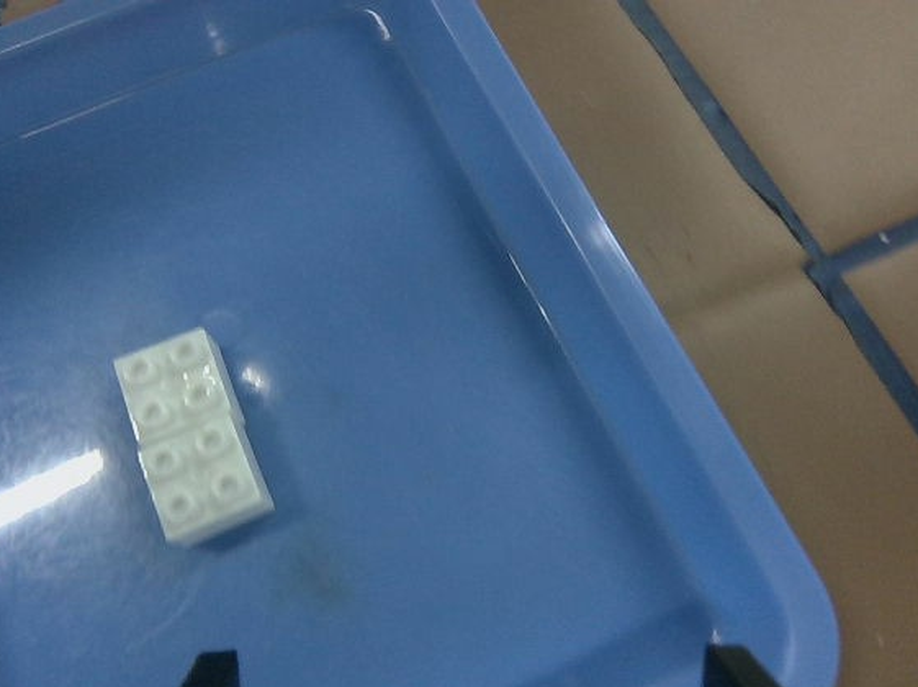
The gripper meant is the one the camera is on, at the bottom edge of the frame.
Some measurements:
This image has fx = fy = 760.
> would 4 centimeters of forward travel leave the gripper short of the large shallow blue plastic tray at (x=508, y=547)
Yep
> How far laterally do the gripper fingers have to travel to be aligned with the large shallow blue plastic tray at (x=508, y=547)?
Right: 2.0 centimeters
